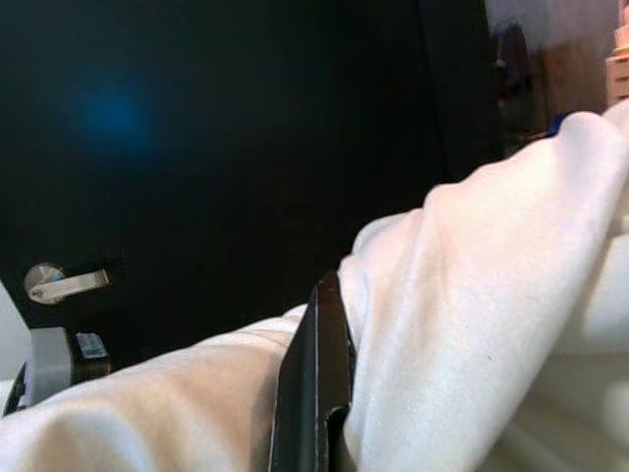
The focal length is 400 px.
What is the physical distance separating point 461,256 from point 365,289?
0.067ft

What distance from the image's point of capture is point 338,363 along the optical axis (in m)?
0.071

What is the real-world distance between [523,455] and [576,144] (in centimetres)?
6.4

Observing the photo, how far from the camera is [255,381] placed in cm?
8.2

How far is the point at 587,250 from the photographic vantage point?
0.215ft

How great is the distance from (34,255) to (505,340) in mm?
751

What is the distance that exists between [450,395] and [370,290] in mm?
25

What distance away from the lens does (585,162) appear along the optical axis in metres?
0.077

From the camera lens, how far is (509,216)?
0.077 m

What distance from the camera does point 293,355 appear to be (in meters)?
0.077

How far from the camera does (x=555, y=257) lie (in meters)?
0.066

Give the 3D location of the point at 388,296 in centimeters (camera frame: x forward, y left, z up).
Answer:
(7.6, -1.4, -1.2)

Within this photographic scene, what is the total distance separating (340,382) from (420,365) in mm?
14

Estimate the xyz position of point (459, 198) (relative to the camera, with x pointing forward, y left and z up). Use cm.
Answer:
(9.0, -3.2, 0.7)

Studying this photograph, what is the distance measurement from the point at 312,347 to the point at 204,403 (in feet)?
0.070

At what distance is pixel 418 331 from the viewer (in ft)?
0.220

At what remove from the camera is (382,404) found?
0.063 meters

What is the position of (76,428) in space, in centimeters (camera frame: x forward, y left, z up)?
(6.4, 3.8, -3.1)
